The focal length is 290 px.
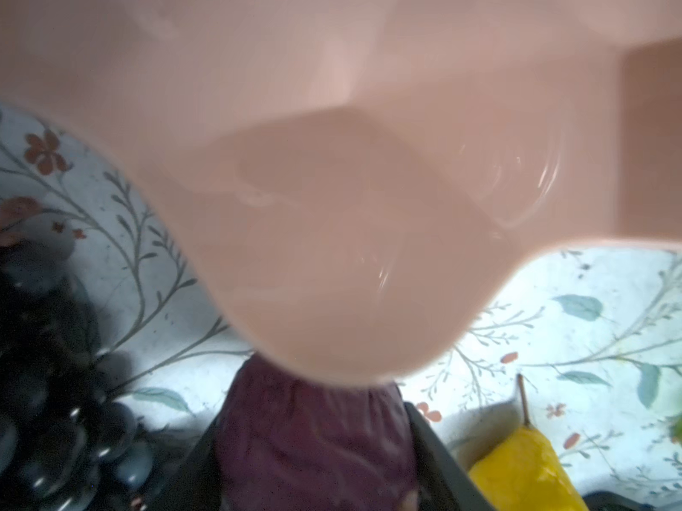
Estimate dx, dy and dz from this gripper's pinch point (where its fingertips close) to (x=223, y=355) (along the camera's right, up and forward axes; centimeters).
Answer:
(-3.9, 1.2, 2.2)

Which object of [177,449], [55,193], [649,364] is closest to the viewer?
[55,193]

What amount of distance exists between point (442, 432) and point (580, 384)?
70 mm

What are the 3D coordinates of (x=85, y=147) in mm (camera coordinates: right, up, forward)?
(-81, 32, 84)

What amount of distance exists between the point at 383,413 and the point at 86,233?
0.11m

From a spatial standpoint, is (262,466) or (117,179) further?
(117,179)

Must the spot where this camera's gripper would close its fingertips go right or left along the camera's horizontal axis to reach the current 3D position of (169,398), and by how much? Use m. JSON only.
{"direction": "left", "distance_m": 0.065}

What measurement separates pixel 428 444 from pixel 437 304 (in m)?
0.04

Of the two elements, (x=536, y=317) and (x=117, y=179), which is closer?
(x=117, y=179)

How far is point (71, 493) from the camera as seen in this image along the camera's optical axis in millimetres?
85

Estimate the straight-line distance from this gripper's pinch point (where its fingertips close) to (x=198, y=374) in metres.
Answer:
0.06

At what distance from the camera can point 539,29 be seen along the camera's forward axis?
0.249ft

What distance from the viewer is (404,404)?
0.272ft

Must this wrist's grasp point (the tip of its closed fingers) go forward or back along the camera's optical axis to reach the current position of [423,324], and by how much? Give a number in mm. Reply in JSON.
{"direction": "back", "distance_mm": 48}

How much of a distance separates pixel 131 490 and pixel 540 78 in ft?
0.60

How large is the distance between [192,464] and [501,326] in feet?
0.41

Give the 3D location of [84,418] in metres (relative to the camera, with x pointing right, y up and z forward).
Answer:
(-0.087, -0.052, 0.089)

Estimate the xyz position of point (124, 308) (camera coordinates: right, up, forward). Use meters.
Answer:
(-0.083, -0.019, 0.102)

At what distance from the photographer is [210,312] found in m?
0.11

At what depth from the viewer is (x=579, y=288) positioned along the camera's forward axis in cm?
13.1

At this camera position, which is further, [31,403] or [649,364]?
[649,364]

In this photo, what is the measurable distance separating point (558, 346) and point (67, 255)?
20.4 centimetres

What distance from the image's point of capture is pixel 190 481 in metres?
0.06

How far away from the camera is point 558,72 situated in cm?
7.3

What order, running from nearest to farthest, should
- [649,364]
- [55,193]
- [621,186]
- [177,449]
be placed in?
[621,186]
[55,193]
[177,449]
[649,364]

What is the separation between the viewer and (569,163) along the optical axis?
6.5 centimetres

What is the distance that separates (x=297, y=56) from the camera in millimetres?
63
